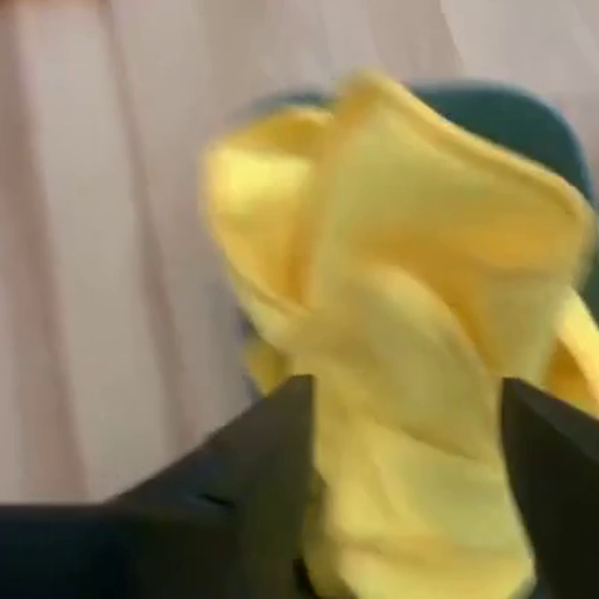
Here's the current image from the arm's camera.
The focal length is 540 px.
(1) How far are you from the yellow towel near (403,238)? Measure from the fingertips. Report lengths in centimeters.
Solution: about 6.4 centimeters
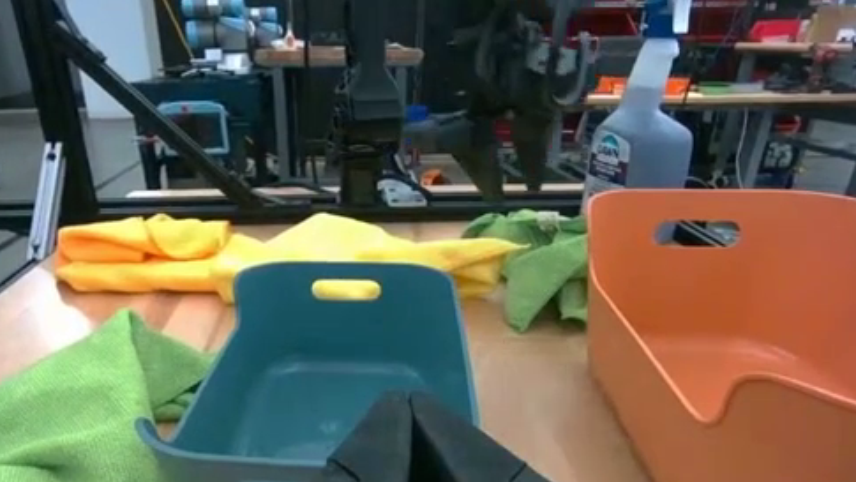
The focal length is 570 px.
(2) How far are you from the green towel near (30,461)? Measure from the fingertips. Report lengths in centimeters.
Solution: about 24.8 centimeters
